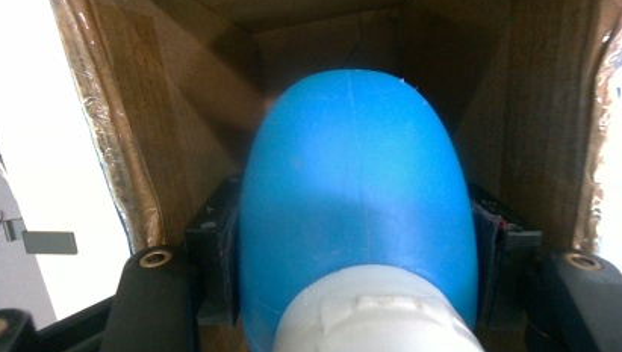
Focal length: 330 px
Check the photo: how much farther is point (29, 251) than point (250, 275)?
~220 mm
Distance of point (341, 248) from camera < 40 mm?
nope
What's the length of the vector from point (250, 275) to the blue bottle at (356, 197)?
~31 mm
